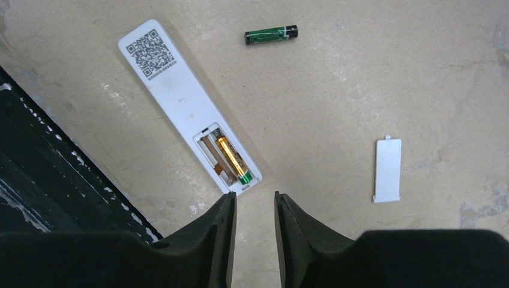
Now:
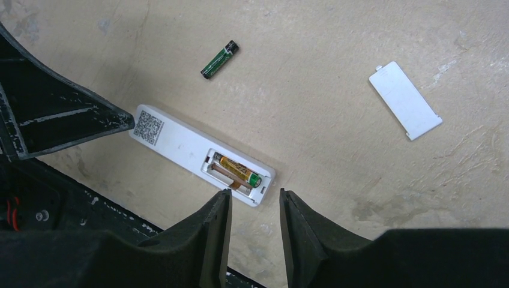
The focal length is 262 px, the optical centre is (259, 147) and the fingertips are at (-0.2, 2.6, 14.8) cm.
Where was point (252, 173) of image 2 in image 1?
[248, 170]
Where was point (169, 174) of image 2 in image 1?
[141, 114]
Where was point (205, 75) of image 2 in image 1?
[248, 39]
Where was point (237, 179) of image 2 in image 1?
[223, 164]
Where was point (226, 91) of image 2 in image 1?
[257, 70]
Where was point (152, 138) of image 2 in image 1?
[149, 70]
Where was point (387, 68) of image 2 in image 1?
[393, 142]
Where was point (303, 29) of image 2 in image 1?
[358, 64]
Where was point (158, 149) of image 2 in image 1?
[152, 86]
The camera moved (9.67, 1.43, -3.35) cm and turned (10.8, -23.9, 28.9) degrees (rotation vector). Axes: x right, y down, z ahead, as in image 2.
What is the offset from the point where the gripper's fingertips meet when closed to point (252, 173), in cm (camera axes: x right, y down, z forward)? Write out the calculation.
Same point in image 1: (248, 170)
Lens distortion: small
Corrected for the turn = (248, 170) rotated by (-10.8, 23.9, -28.9) degrees = (387, 197)
Shift in x = 387 - 252 = 135 px
Pixels from centre = 387 - 259 = 128 px
Depth = (focal length × move right - pixels from centre × move ahead) / shift = (262 × 9.67 - 128 × (-3.35)) / 135 = (2533.54 - (-428.8)) / 135 = 2962.34 / 135 = 21.9 cm
Right of the camera = (x - centre x) × depth / focal length = (252 - 259) × 21.9 / 262 = -0.6 cm
Down from the camera = (y - centre y) × depth / focal length = (173 - 147) × 21.9 / 262 = 2.2 cm
From the fingertips = (right, down, depth) - fingertips = (-0.6, 2.2, 21.9) - (-0.2, 2.6, 14.8) = (-0.4, -0.4, 7.1) cm
Would closing now pinch that exact spot? no
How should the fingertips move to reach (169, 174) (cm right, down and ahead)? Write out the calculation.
Same point in image 1: (141, 114)
Lens distortion: small
Corrected for the turn = (141, 114) rotated by (-10.8, 23.9, -28.9) degrees = (264, 193)
Shift in x = 264 - 169 = 95 px
Pixels from centre = 264 - 259 = 5 px
Depth = (focal length × move right - pixels from centre × move ahead) / shift = (262 × 9.67 - 5 × (-3.35)) / 95 = (2533.54 - (-16.75)) / 95 = 2550.29 / 95 = 26.8 cm
Right of the camera = (x - centre x) × depth / focal length = (169 - 259) × 26.8 / 262 = -9.2 cm
Down from the camera = (y - centre y) × depth / focal length = (174 - 147) × 26.8 / 262 = 2.8 cm
From the fingertips = (right, down, depth) - fingertips = (-9.2, 2.8, 26.8) - (-0.2, 2.6, 14.8) = (-9.0, 0.2, 12.0) cm
Would closing now pinch that exact spot? no
